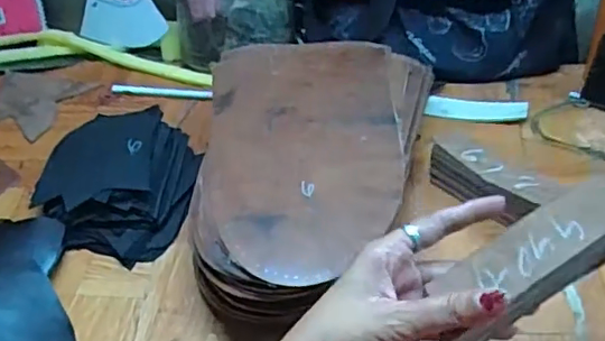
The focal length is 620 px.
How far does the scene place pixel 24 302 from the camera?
1.557 ft

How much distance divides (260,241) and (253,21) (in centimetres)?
34.2

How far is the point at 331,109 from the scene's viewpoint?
0.557m

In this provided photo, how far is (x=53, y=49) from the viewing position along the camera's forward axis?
792 millimetres

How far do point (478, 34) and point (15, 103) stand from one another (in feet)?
1.740

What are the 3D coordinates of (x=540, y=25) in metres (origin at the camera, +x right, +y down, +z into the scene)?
(0.263, -0.160, 0.691)

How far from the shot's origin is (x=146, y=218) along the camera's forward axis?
0.534 m

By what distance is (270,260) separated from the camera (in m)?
0.418

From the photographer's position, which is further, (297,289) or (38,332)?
(38,332)

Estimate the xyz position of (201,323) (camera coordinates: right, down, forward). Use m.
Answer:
(-0.076, 0.115, 0.469)

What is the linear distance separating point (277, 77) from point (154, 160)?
0.139 m

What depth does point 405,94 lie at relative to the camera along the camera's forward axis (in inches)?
22.62

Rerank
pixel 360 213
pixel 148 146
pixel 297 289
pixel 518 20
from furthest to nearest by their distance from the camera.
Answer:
1. pixel 518 20
2. pixel 148 146
3. pixel 360 213
4. pixel 297 289

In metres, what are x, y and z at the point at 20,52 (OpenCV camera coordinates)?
(-0.357, -0.150, 0.790)

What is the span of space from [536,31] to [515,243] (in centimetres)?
41.3

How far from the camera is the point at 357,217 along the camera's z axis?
451mm

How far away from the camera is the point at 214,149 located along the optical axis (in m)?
0.519

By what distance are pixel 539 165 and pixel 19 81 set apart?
58.9 cm

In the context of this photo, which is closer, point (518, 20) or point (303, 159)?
point (303, 159)

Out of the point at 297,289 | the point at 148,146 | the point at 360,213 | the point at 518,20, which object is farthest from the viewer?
the point at 518,20

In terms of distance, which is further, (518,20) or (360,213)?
(518,20)

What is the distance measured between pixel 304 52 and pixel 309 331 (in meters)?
0.345

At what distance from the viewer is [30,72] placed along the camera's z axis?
754 mm
